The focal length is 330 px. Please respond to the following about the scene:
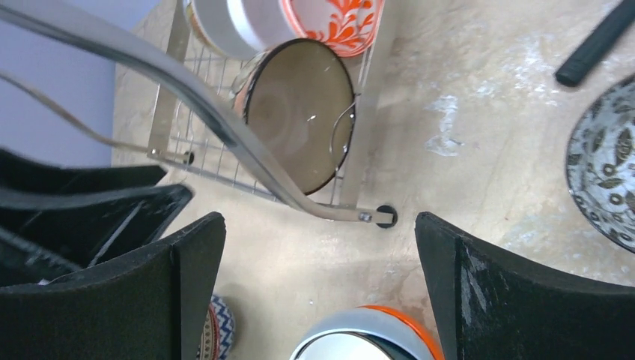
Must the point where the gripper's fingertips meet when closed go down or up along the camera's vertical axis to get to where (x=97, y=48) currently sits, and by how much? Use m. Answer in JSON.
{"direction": "up", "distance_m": 0.065}

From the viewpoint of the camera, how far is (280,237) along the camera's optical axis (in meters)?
0.417

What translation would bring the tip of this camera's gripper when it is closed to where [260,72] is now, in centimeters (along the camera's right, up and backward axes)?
(-4.3, 9.4, -7.7)

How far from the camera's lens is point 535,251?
0.834ft

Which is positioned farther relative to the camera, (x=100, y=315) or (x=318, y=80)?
(x=318, y=80)

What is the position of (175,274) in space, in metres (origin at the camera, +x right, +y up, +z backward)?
(-0.046, -0.027, -0.100)

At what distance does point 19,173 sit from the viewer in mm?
249

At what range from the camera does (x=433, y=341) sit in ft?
0.874

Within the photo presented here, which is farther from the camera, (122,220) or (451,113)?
(451,113)

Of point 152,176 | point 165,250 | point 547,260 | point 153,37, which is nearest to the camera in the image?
point 165,250

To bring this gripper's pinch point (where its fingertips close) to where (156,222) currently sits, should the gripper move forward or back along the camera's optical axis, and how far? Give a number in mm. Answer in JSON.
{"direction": "forward", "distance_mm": 69}

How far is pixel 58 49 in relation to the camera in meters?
0.755

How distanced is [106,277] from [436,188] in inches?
10.99

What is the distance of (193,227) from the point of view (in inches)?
4.71

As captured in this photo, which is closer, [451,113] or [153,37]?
[451,113]

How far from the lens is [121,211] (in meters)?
0.205

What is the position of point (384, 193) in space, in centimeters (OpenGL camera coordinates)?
(6.3, -0.8, -33.7)

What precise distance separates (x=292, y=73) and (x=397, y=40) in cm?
14.7

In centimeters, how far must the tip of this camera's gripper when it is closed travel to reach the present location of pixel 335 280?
23.1

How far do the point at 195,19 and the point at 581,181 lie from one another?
374 mm

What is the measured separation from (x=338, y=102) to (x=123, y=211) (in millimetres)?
194

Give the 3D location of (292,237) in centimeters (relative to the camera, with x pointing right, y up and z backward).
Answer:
(-3.9, -6.4, -40.4)

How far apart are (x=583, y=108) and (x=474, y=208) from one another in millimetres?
110

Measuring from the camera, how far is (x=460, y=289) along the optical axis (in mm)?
102

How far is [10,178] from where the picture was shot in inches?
9.63

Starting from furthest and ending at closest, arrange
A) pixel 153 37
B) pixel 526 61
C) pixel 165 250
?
pixel 153 37 → pixel 526 61 → pixel 165 250

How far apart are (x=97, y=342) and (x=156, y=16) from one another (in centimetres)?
80.6
